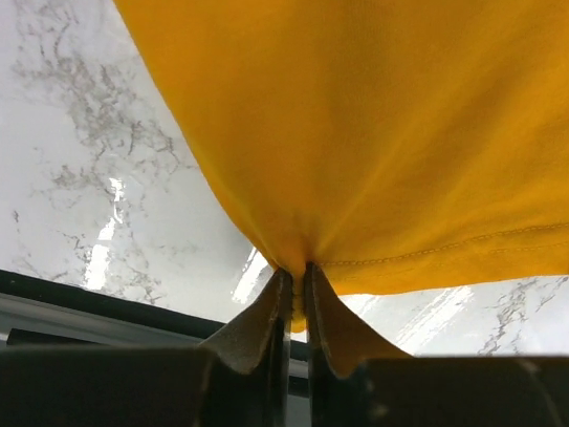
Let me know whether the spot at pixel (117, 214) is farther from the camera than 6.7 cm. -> yes
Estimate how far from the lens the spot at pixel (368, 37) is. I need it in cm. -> roughly 10.1 cm
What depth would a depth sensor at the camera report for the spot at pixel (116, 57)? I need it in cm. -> roughly 10.4 cm
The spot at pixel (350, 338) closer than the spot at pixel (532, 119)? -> yes
